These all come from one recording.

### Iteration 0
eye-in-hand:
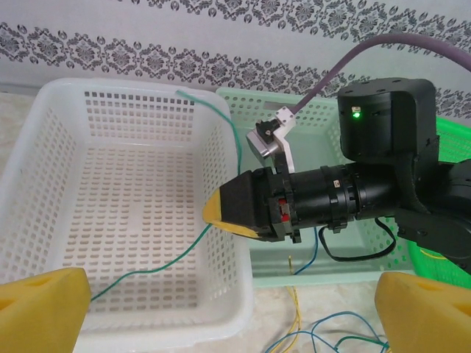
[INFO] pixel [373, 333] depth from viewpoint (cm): 40

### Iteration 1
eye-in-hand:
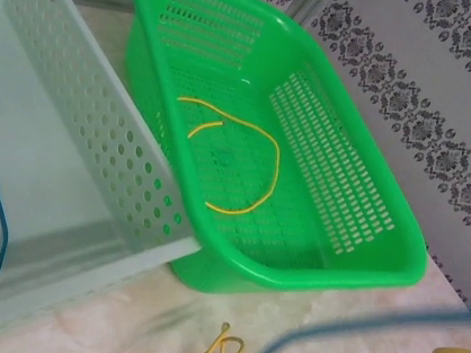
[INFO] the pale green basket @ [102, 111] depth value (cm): 35
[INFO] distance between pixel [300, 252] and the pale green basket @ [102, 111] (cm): 25
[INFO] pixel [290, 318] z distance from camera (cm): 41
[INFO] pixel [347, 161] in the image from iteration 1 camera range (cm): 49

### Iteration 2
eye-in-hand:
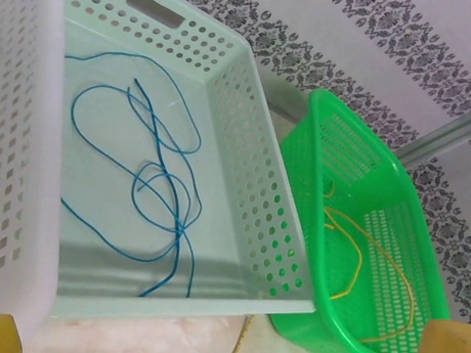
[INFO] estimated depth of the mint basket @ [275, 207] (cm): 41
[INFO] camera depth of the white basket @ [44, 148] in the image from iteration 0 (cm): 38

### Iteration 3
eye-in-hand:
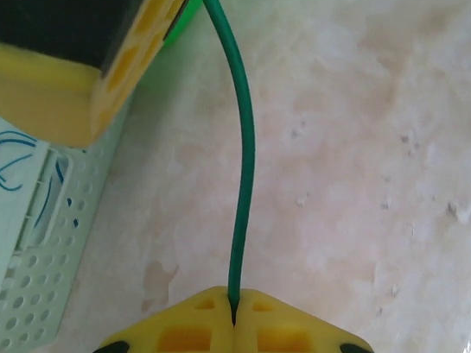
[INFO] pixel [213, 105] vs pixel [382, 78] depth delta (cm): 4
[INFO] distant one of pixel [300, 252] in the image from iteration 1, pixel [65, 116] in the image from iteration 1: pixel [300, 252] in the image from iteration 1
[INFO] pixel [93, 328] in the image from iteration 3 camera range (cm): 27
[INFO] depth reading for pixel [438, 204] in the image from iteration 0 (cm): 21
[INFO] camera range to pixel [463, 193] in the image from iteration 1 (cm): 67
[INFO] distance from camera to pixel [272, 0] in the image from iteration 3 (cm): 28
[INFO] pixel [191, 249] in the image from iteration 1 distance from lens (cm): 28
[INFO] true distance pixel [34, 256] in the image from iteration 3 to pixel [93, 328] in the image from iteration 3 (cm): 8
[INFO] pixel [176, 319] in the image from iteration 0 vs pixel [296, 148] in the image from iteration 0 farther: pixel [296, 148] in the image from iteration 0
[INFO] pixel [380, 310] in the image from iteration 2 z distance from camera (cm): 56
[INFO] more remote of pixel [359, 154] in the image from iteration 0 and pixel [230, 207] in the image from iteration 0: pixel [230, 207] in the image from iteration 0
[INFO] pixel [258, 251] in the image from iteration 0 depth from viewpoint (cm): 43
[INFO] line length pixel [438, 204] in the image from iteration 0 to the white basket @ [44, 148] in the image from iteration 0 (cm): 43
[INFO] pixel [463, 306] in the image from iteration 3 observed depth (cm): 20
